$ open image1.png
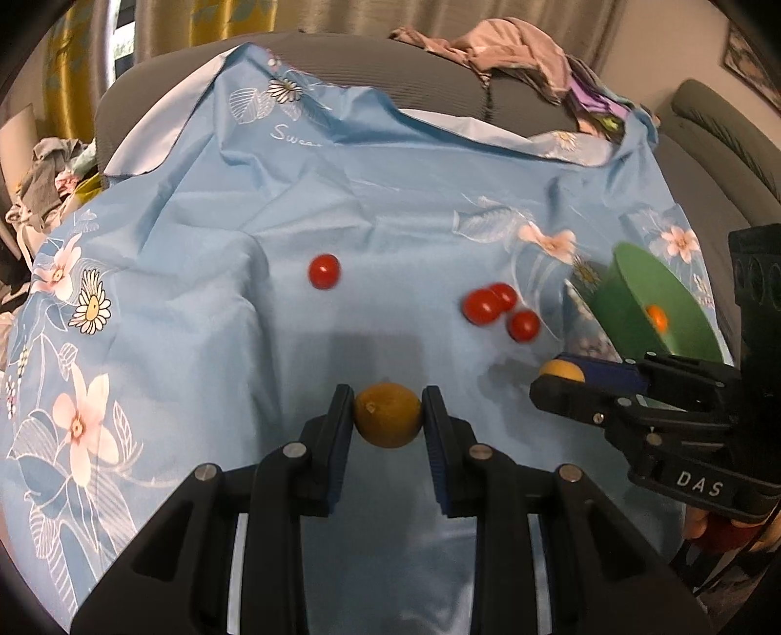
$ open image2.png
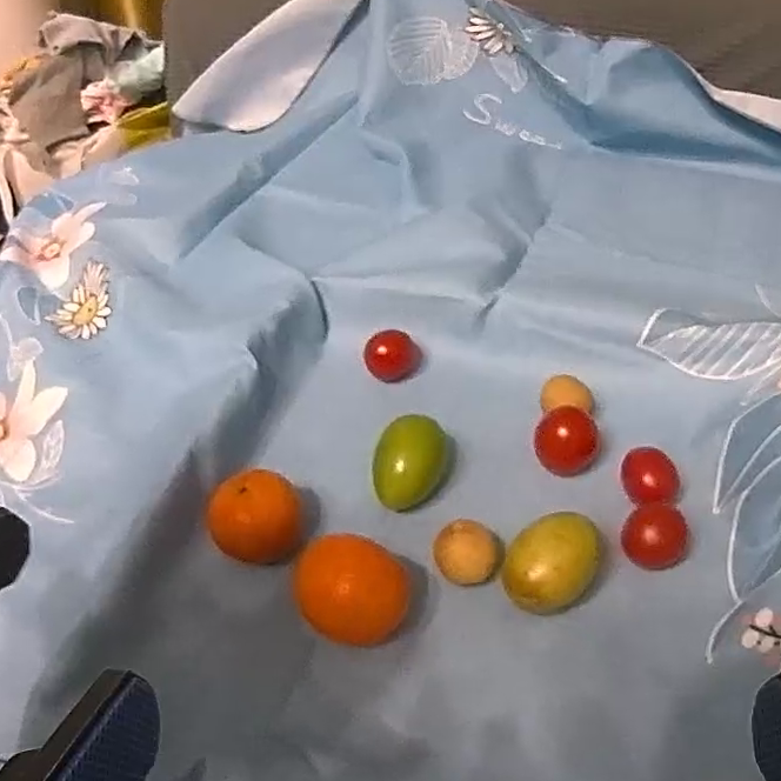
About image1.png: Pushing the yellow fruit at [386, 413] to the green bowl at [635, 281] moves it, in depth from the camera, farther
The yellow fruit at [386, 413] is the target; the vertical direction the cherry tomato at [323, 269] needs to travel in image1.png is down.
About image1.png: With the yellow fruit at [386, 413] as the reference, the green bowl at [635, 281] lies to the right in the picture.
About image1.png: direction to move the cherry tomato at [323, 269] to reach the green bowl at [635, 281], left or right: right
